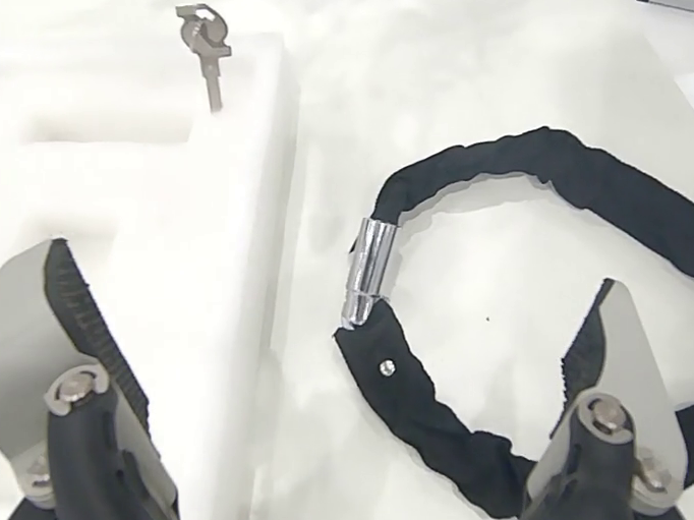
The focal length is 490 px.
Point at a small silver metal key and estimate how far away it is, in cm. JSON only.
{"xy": [200, 24], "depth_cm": 24.3}
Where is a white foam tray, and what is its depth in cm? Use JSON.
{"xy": [97, 143], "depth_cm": 26.6}
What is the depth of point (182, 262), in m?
0.229
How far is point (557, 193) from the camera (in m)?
0.276
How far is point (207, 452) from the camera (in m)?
0.186
